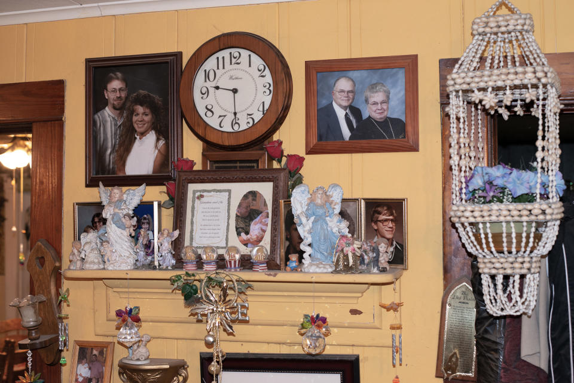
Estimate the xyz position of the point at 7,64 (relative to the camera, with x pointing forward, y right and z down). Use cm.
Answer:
(267, -129, -59)

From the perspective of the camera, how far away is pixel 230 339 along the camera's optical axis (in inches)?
92.7

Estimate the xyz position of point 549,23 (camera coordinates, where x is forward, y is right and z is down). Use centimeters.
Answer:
(217, 98, -63)

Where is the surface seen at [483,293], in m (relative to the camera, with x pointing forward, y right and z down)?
(1.96, 0.67, 0.35)

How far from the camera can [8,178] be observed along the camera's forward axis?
4.47 m

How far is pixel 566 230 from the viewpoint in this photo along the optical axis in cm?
198

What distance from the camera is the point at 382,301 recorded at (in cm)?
224

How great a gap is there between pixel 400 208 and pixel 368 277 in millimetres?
353

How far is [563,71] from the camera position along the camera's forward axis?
214 centimetres

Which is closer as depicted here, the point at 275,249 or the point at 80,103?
the point at 275,249

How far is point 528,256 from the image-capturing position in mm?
1840

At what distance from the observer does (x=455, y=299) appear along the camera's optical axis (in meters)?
2.17

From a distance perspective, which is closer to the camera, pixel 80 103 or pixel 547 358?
pixel 547 358

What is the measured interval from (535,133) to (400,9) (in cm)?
123

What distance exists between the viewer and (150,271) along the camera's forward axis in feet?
7.27

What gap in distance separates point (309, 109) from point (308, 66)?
0.18 meters

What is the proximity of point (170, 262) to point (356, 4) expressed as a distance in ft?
4.15

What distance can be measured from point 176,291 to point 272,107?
0.85 m

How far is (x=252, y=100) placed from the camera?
7.73 ft

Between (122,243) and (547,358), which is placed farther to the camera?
(122,243)

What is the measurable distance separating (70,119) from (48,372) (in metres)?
1.12
